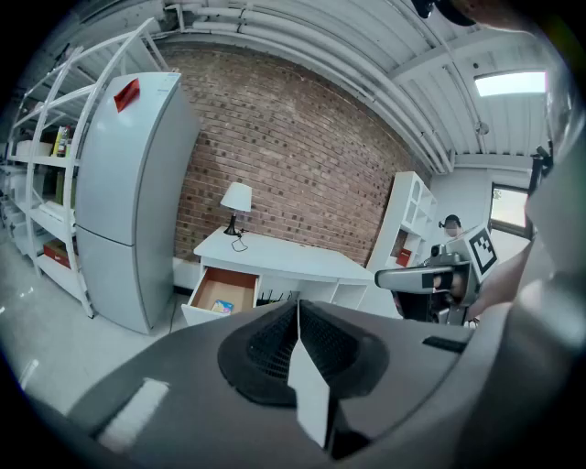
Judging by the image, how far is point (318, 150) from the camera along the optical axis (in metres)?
1.206

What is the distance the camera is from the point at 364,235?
1.632m

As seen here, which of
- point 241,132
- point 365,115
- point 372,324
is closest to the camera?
point 372,324

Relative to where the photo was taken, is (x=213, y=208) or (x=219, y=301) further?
(x=213, y=208)

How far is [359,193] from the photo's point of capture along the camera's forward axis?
1460 mm

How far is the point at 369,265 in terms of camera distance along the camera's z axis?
1666 millimetres

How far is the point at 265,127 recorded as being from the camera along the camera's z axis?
1.020 metres

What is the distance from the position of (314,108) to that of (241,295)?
170.3cm

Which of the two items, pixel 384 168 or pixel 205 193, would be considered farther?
pixel 384 168

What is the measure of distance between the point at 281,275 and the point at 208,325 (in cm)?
72.1

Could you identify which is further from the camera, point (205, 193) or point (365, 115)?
point (365, 115)

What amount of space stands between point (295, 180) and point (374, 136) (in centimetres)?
120.2

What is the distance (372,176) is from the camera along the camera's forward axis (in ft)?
4.804

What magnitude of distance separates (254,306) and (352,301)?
85.6cm

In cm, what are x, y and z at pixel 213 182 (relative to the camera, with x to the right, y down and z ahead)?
(-66.5, -41.8, 101.1)

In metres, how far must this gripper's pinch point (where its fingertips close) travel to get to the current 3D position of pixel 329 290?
0.946

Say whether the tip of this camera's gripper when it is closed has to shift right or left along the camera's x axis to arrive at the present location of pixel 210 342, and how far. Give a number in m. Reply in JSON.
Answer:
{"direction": "left", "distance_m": 0.043}

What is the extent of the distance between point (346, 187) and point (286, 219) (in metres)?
0.738

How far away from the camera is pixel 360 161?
1.369 metres

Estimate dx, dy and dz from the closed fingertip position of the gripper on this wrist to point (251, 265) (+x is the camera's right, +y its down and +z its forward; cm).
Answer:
(-21.1, 9.6, 51.6)

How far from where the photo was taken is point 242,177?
107.1cm

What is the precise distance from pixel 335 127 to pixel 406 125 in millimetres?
1094

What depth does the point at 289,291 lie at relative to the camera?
134.8 centimetres

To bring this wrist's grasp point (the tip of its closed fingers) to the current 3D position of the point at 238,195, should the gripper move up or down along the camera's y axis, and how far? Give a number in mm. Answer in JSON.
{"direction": "up", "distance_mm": 304}

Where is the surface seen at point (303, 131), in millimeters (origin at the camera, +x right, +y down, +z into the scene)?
(82, -951, 1120)

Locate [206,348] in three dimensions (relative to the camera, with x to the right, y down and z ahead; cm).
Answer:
(-3.5, 4.5, 4.0)

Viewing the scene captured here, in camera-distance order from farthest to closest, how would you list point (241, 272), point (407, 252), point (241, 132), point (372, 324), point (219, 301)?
point (407, 252) > point (241, 132) > point (241, 272) > point (219, 301) > point (372, 324)
